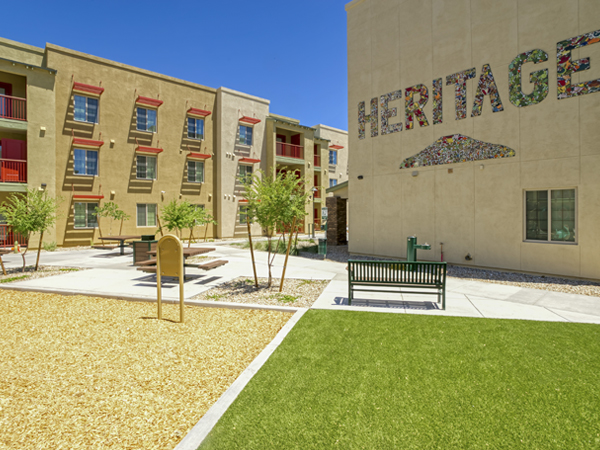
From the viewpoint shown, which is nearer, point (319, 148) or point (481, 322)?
point (481, 322)

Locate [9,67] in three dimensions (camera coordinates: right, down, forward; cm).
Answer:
(-1551, -841, 1723)

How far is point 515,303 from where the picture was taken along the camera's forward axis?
6930 mm

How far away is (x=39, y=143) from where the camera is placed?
18.0 metres

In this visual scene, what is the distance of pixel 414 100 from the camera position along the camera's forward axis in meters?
12.4

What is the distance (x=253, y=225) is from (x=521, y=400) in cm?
2461

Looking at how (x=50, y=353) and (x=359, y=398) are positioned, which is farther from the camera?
(x=50, y=353)

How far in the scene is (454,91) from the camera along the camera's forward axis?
449 inches

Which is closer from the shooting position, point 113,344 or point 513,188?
point 113,344

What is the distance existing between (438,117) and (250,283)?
8.93m

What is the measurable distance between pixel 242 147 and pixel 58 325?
22.5m

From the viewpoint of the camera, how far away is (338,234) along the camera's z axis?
19234mm

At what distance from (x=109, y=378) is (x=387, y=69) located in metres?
13.8

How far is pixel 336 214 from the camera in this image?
61.6ft

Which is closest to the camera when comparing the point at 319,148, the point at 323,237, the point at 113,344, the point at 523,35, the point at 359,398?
the point at 359,398

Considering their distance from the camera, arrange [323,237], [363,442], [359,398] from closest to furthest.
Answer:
[363,442]
[359,398]
[323,237]

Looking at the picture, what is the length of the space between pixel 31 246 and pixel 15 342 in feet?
54.5

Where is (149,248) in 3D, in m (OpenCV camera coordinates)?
(-5.70, 0.89, 12.22)

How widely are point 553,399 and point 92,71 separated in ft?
82.9

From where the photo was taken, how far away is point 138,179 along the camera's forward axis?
21750 mm

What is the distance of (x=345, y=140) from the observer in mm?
38656

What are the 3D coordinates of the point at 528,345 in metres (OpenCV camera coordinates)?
(3.25, 1.71, 4.59)

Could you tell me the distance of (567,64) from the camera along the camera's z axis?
931 centimetres
